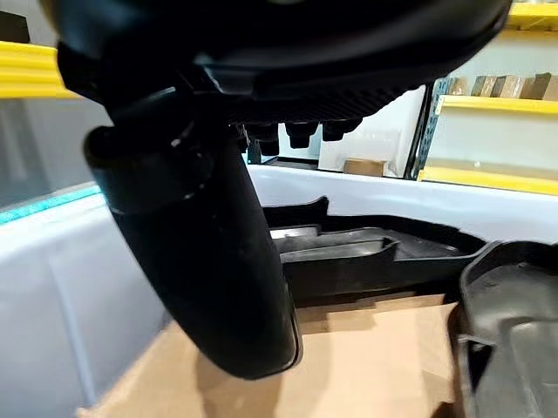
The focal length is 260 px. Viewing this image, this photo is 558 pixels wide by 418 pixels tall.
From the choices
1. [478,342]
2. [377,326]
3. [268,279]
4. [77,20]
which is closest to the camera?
[77,20]

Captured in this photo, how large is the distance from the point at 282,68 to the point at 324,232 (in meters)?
0.221

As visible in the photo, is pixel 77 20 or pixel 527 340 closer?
pixel 77 20

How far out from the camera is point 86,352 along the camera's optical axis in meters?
0.162

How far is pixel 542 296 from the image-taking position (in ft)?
0.629

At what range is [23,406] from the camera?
0.423 ft

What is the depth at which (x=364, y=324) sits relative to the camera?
0.180 m

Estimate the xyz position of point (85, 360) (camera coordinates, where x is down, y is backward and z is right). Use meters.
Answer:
(0.087, -0.161, -0.118)

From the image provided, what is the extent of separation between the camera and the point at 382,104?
0.060m

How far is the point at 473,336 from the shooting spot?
139mm

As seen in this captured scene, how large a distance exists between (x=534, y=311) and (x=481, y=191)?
103mm

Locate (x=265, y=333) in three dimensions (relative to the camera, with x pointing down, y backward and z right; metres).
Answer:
(0.032, -0.072, -0.004)

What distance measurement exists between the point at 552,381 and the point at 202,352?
182 mm

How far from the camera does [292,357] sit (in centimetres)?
8.5

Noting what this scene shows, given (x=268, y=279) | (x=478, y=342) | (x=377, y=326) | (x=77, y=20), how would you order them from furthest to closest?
1. (x=377, y=326)
2. (x=478, y=342)
3. (x=268, y=279)
4. (x=77, y=20)

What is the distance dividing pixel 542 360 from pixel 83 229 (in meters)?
0.283

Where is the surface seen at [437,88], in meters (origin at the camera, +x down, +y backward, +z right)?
(-0.524, -1.067, 0.642)

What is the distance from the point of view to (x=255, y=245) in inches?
2.50

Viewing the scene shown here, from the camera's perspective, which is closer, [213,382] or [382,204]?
[213,382]

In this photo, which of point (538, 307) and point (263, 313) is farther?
point (538, 307)

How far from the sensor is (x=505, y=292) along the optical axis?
0.197 metres

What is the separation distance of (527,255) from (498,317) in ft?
0.273
